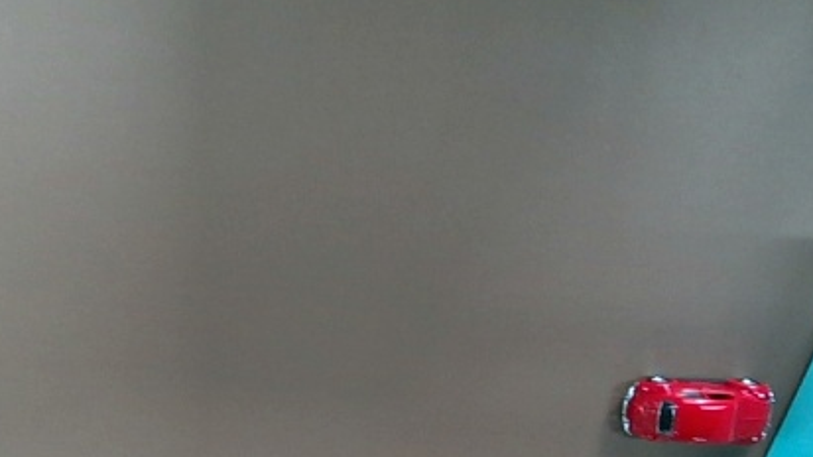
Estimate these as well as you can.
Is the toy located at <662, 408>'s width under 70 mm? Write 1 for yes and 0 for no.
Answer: 1
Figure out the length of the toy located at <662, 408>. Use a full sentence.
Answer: The estimated length of the toy located at <662, 408> is 100 mm.
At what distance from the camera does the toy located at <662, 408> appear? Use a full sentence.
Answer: The distance from the camera to the toy located at <662, 408> is 524 mm.
